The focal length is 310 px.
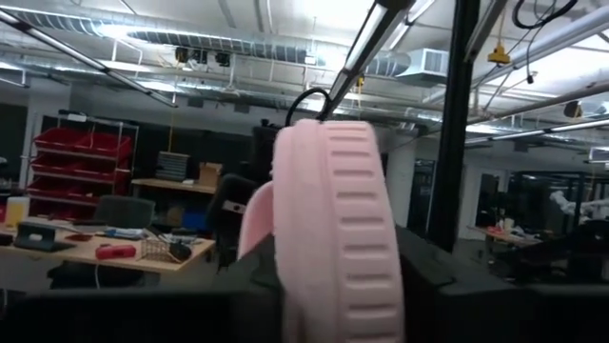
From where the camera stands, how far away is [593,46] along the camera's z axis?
287.8 centimetres

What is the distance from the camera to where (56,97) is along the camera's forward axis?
4.046m

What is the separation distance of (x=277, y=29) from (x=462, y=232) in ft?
12.348

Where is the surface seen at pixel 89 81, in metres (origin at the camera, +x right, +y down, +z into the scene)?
(-2.999, -1.285, 4.221)

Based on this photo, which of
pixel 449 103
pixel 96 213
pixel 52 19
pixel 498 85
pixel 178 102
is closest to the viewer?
pixel 449 103

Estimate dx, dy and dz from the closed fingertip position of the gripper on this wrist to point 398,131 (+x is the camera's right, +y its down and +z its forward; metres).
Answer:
(1.404, -0.686, 4.637)

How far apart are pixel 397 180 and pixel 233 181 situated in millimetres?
4560

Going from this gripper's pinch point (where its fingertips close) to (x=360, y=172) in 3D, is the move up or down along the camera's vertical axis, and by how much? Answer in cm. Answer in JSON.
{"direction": "up", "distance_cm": 1.9}

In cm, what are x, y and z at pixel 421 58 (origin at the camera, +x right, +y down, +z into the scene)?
(124.4, -125.5, 332.7)

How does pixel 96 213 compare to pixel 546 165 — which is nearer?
pixel 96 213

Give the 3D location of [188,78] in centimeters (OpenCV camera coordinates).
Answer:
(-160.2, -130.3, 417.9)

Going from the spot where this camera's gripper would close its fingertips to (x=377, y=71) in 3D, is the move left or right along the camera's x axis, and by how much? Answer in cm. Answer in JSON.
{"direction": "right", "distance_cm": 80.5}

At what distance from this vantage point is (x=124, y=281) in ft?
6.607

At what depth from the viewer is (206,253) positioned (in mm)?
2058

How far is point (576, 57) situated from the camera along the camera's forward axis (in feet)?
9.910

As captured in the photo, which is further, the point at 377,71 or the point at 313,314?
the point at 377,71

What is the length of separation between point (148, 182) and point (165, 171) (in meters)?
0.273

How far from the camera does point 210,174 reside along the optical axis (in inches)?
163.27

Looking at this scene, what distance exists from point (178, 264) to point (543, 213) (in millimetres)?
4890

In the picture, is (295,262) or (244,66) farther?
(244,66)

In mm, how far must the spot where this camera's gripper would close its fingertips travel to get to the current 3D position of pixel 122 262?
1928

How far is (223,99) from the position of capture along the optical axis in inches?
174.46

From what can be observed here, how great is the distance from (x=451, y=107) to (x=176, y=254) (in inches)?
68.27

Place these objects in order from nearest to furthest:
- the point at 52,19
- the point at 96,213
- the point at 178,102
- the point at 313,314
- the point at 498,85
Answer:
the point at 313,314, the point at 96,213, the point at 52,19, the point at 498,85, the point at 178,102

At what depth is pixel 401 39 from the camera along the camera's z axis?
334.5 centimetres

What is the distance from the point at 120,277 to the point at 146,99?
307.7cm

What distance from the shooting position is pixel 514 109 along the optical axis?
382.8 cm
